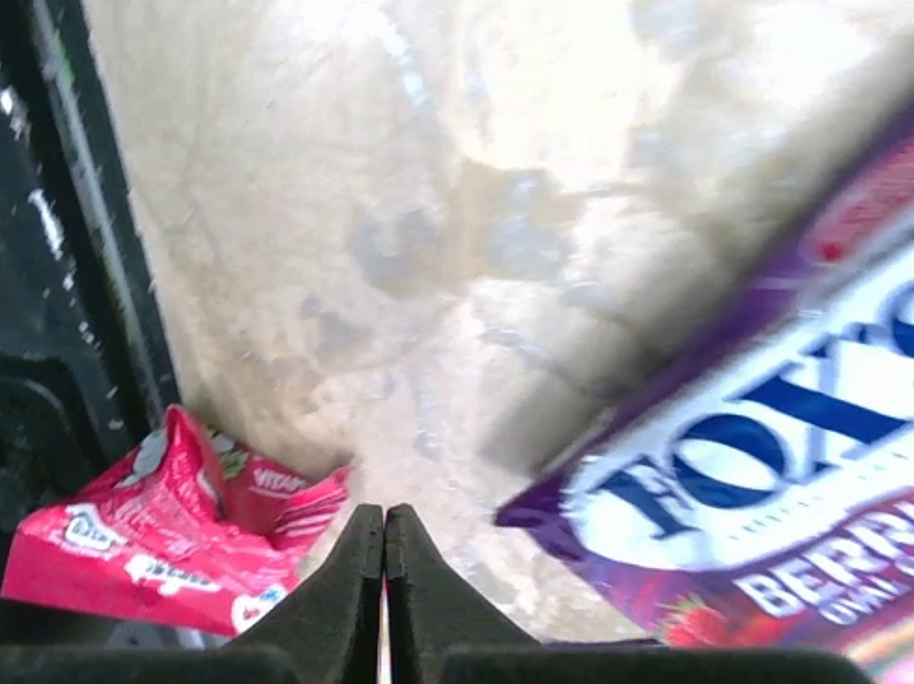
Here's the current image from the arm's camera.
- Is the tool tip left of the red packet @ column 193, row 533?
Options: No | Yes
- No
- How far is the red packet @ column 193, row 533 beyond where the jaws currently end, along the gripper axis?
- 23 mm
